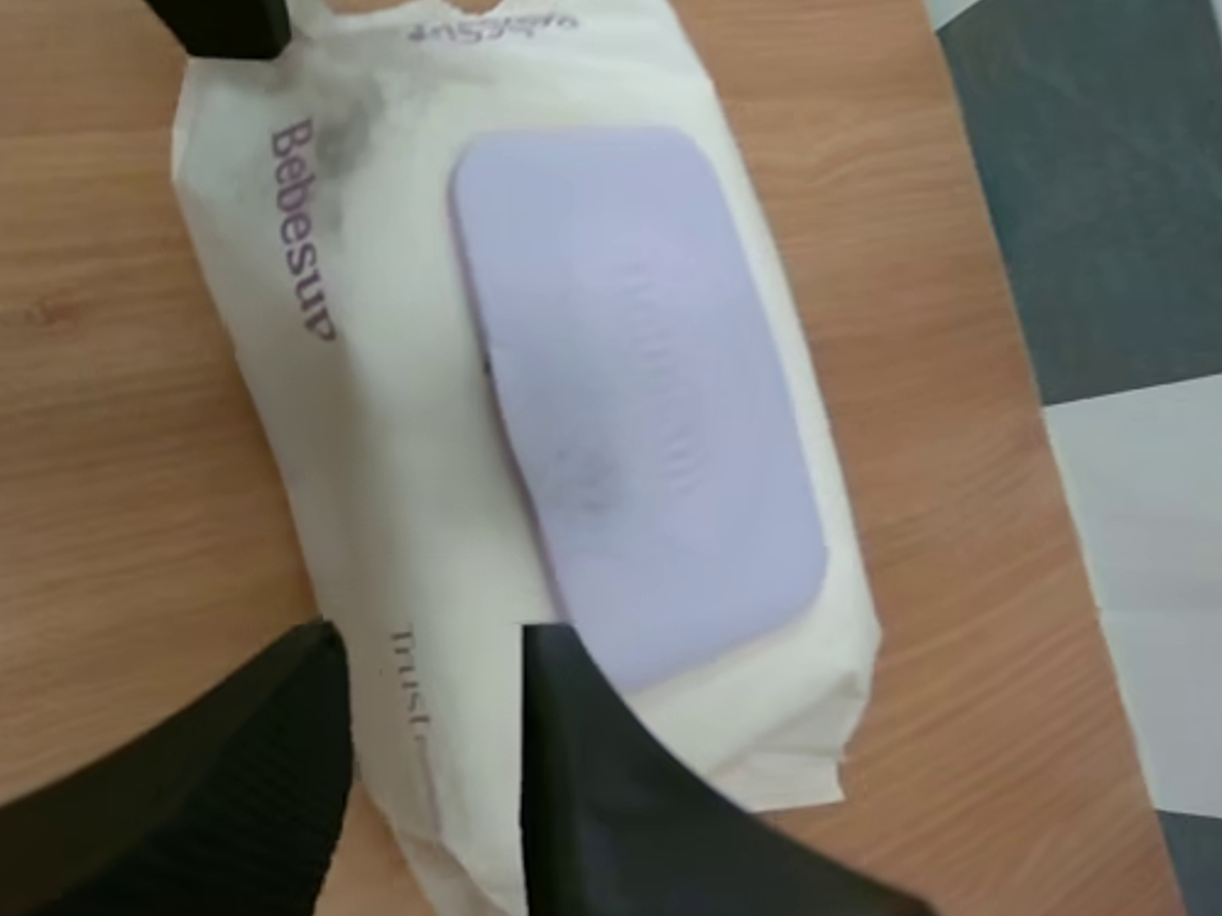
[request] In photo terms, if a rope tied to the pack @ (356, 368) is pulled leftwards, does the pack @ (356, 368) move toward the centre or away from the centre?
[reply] away from the centre
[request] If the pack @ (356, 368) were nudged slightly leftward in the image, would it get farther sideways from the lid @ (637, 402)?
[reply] yes
